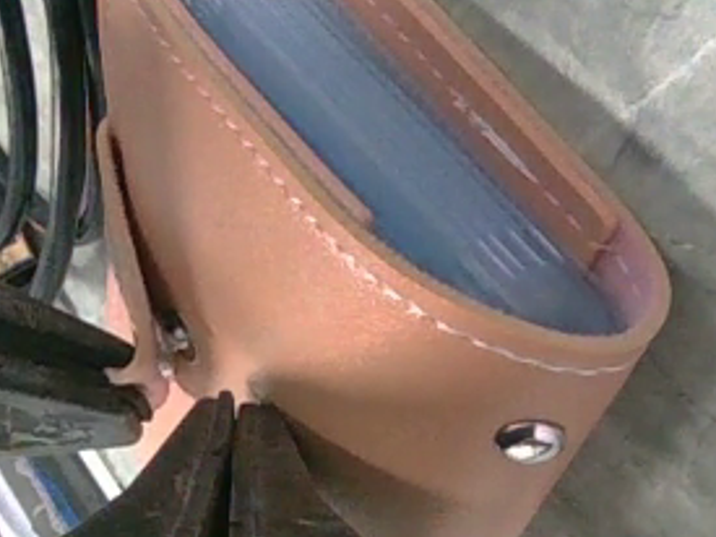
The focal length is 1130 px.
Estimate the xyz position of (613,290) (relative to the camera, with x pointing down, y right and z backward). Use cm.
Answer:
(0.2, 2.3, -10.6)

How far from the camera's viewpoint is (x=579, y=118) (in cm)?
10.9

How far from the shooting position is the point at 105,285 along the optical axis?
0.823 feet

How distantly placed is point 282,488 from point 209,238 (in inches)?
1.35

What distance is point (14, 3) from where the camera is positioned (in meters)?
0.197

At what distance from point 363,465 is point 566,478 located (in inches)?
1.04

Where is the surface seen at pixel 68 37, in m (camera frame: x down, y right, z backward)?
(-0.039, -0.049, -0.188)

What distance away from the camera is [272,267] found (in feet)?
0.391

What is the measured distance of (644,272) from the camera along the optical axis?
0.104 meters

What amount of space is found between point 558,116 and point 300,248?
0.092ft

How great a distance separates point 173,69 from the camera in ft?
0.403

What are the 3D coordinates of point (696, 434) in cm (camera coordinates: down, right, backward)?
(1.6, 3.3, -11.2)

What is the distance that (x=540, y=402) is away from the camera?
0.103 meters

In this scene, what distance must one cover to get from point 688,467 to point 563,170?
0.033m

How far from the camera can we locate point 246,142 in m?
0.114

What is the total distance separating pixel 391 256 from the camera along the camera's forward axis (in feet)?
0.345

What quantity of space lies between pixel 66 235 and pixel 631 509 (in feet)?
0.426

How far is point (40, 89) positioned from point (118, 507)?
14.7cm
